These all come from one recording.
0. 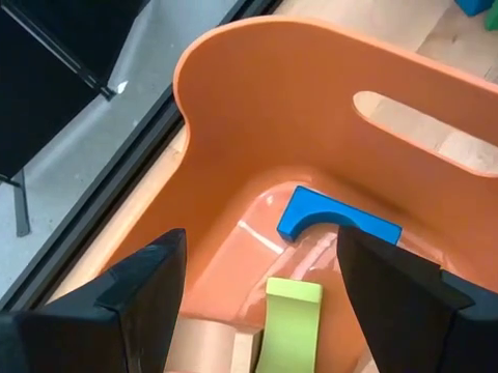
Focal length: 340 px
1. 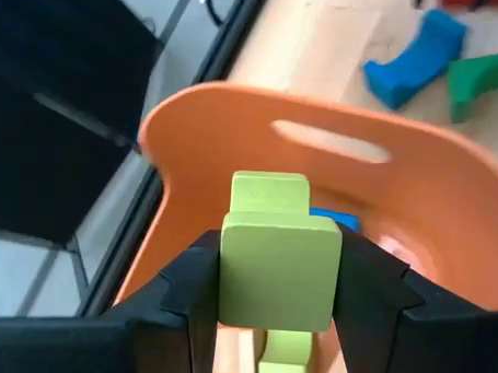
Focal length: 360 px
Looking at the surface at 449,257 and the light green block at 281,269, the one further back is the surface at 449,257.
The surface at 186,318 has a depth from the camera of 6.1 centimetres.
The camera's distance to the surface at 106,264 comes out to 30.4 centimetres.
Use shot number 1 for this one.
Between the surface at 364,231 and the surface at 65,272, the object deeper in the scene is the surface at 65,272.
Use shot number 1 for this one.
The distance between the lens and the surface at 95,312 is 29.7 centimetres.
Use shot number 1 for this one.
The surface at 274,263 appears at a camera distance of 8.6 centimetres.
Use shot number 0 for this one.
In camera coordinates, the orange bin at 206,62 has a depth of 13.8 centimetres.
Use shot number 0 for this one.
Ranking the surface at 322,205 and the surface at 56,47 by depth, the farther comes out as the surface at 56,47.
